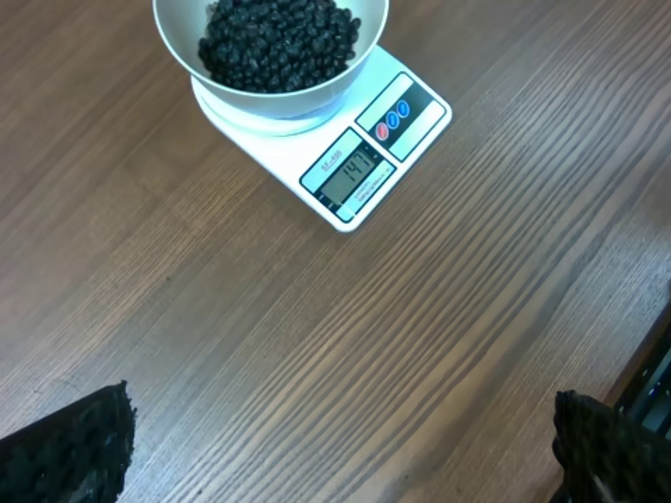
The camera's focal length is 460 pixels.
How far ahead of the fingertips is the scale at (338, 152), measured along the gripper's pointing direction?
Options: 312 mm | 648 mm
312 mm
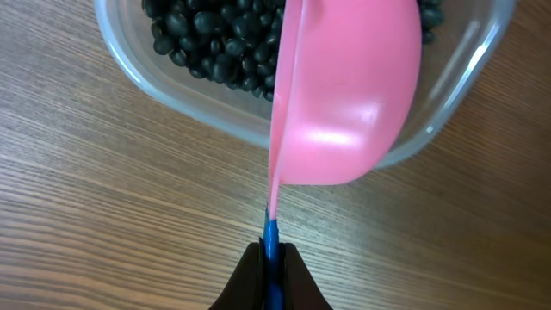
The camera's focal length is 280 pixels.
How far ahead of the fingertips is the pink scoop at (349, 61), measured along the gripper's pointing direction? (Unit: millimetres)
12 mm
